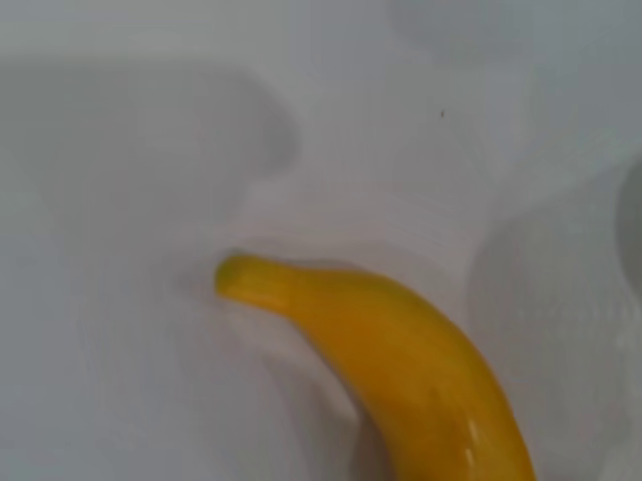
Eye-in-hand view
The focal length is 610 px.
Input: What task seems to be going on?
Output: Reaching for a toy banana
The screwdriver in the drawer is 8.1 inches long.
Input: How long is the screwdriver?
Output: 8.1 inches
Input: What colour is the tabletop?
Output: White or light grey
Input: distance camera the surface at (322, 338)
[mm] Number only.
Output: 183
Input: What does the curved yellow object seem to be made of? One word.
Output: Plastic
